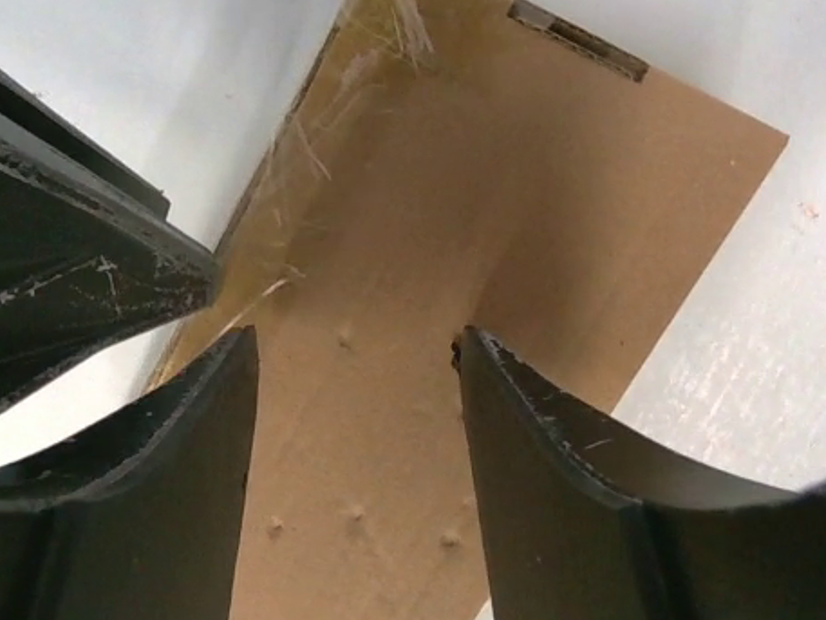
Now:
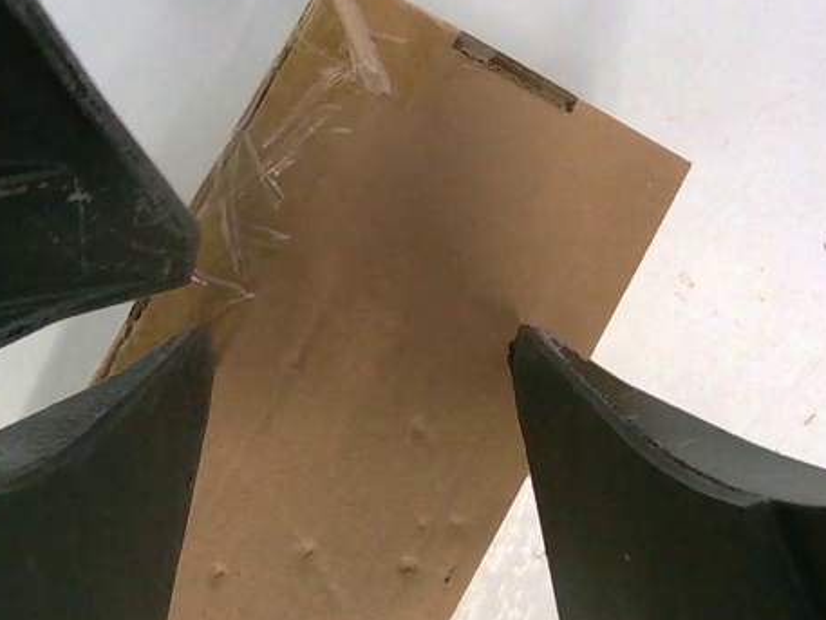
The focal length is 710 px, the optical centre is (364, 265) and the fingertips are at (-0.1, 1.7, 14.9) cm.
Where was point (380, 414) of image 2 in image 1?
[426, 394]
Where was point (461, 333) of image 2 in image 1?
[509, 319]
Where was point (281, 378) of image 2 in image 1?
[331, 354]
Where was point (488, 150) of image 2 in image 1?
[541, 123]
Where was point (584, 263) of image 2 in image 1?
[650, 249]
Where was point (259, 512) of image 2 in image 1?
[311, 477]
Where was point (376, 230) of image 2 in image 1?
[422, 213]
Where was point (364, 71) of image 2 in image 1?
[410, 47]
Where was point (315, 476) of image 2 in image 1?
[363, 448]
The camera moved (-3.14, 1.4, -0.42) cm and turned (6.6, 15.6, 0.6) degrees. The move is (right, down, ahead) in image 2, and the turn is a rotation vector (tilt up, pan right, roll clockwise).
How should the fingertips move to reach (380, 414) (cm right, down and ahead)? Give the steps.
In image 1: (426, 394)
Lens distortion: small
Corrected for the turn = (426, 394) rotated by (-6.6, -15.6, -0.6) degrees = (232, 484)
Shift in x = 232 - 380 = -148 px
Pixels from centre = 232 - 364 = -132 px
Depth = (focal length · move right - pixels from centre · move ahead) / shift = (710 · (-3.14) - (-132) · (-0.42)) / (-148) = (-2229.4 - 55.44) / (-148) = -2284.84 / (-148) = 15.4 cm
Right of the camera = (x - centre x) · depth / focal length = (380 - 364) · 15.4 / 710 = 0.3 cm
Down from the camera = (y - centre y) · depth / focal length = (414 - 265) · 15.4 / 710 = 3.2 cm
From the fingertips = (right, down, depth) - fingertips = (0.3, 3.2, 15.4) - (-0.1, 1.7, 14.9) = (0.4, 1.5, 0.5) cm
If I closed now, would that point be between the fingertips? maybe
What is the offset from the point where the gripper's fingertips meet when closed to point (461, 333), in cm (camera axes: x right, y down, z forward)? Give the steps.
In image 1: (509, 319)
Lens distortion: small
Corrected for the turn = (509, 319) rotated by (-6.6, -15.6, -0.6) degrees = (315, 401)
Shift in x = 315 - 461 = -146 px
Pixels from centre = 315 - 364 = -49 px
Depth = (focal length · move right - pixels from centre · move ahead) / shift = (710 · (-3.14) - (-49) · (-0.42)) / (-146) = (-2229.4 - 20.58) / (-146) = -2249.98 / (-146) = 15.4 cm
Right of the camera = (x - centre x) · depth / focal length = (461 - 364) · 15.4 / 710 = 2.1 cm
Down from the camera = (y - centre y) · depth / focal length = (333 - 265) · 15.4 / 710 = 1.5 cm
From the fingertips = (right, down, depth) - fingertips = (2.1, 1.5, 15.4) - (-0.1, 1.7, 14.9) = (2.2, -0.2, 0.5) cm
If I closed now, would that point be between the fingertips? maybe
